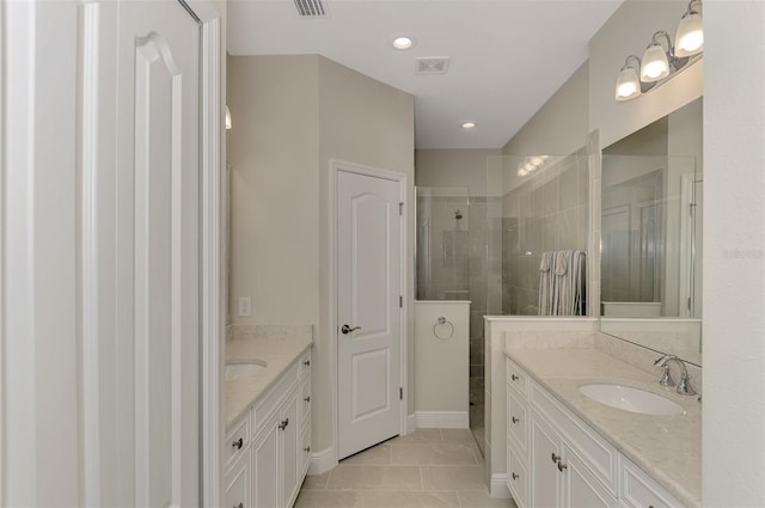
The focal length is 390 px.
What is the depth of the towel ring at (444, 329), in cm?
345.7
